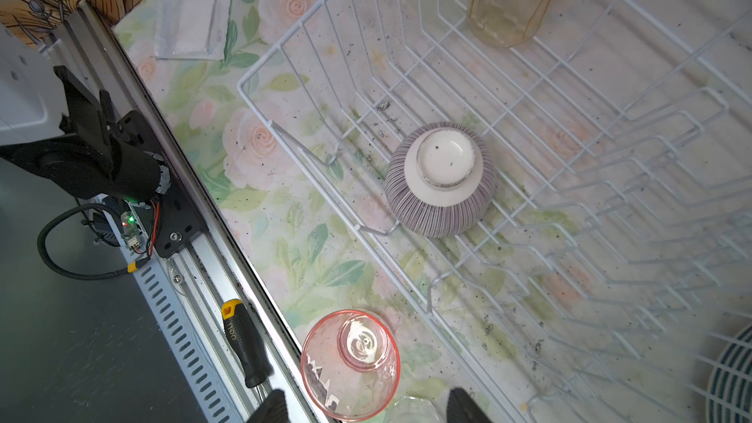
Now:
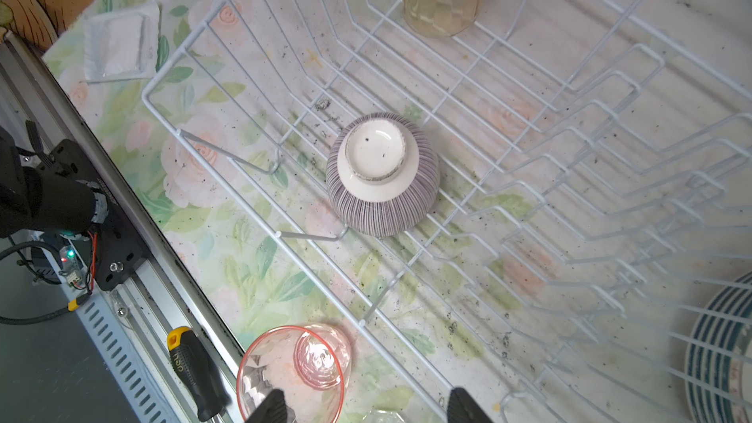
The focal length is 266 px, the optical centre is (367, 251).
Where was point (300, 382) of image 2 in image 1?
[343, 363]
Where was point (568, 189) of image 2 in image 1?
[613, 213]
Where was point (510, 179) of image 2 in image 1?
[558, 197]
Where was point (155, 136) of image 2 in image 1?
[218, 117]
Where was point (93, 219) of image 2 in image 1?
[157, 189]
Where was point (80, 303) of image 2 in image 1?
[138, 266]
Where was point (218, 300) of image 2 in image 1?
[268, 279]
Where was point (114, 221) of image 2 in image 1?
[175, 194]
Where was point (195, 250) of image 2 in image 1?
[250, 229]
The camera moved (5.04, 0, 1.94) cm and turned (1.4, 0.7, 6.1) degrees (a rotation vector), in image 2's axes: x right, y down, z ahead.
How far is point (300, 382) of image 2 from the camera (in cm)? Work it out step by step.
Match in image 1: (343, 363)
Lens distortion: small, but non-square pixels can throw off triangulation
Depth ≈ 28.5 cm
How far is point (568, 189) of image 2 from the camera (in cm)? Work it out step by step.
Match in image 1: (613, 213)
Lens distortion: small
Without the rotation = (613, 213) rotated by (-1.4, -0.7, -6.1) degrees = (601, 195)
Parallax in x = 601 - 568 = 33 px
Pixels from centre = 601 - 367 = 234 px
Depth = (focal length · move right - pixels from centre · move ahead) / parallax = (266 · 5.04 - 234 · 1.94) / 33 = (1340.64 - 453.96) / 33 = 886.68 / 33 = 26.9 cm
